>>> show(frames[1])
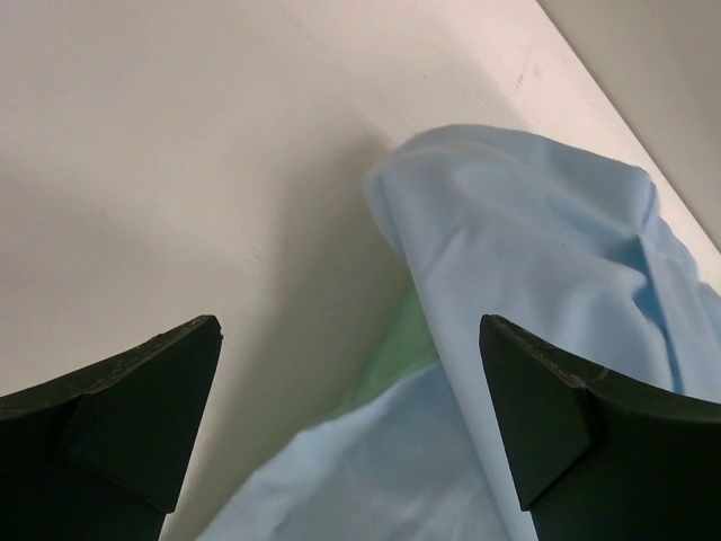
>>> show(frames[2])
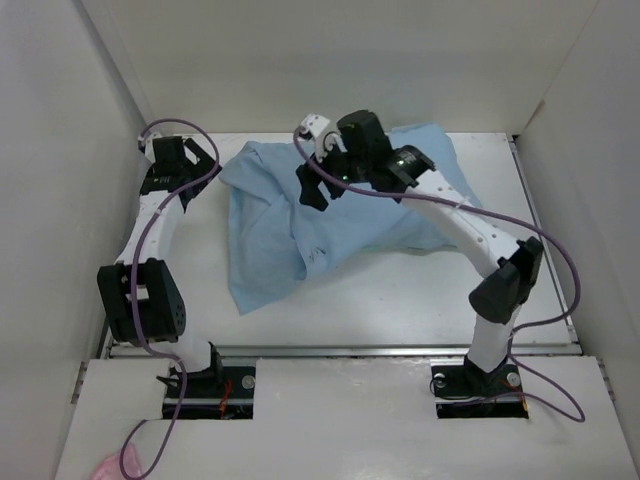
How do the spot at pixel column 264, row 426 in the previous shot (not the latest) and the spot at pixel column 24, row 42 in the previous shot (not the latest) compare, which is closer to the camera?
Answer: the spot at pixel column 24, row 42 in the previous shot (not the latest)
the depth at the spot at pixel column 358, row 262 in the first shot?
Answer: approx. 0.331 metres
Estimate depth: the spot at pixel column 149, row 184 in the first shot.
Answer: approx. 0.268 metres
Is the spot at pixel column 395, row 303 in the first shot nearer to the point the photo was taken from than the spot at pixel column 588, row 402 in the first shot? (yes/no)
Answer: no
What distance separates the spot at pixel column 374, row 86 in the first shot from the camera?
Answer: approx. 0.325 metres
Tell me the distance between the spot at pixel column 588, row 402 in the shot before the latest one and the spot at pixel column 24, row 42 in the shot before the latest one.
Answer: approx. 0.314 metres
